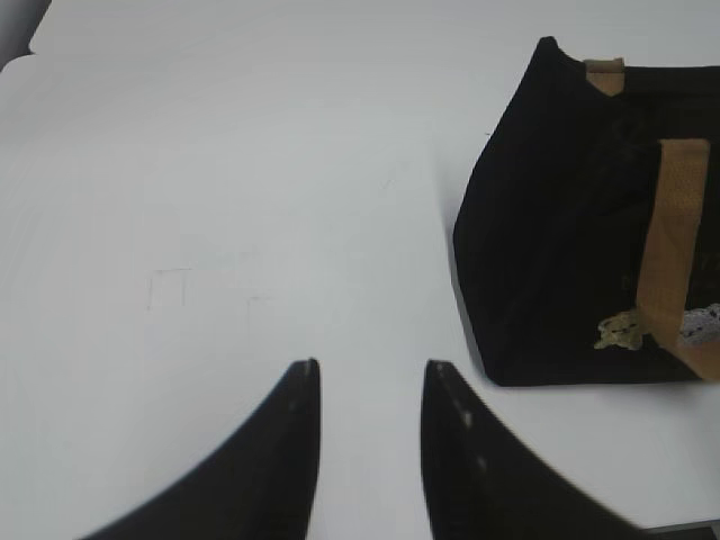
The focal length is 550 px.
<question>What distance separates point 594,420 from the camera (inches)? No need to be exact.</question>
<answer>It's about 15 in away.</answer>
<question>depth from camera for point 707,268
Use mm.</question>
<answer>315 mm.</answer>
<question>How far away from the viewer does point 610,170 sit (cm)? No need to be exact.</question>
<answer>29 cm from the camera.</answer>
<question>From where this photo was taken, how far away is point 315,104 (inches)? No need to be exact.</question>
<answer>25 in from the camera.</answer>
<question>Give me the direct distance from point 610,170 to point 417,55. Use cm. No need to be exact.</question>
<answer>Somewhere around 46 cm.</answer>
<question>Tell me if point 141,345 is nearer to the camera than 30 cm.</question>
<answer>no</answer>
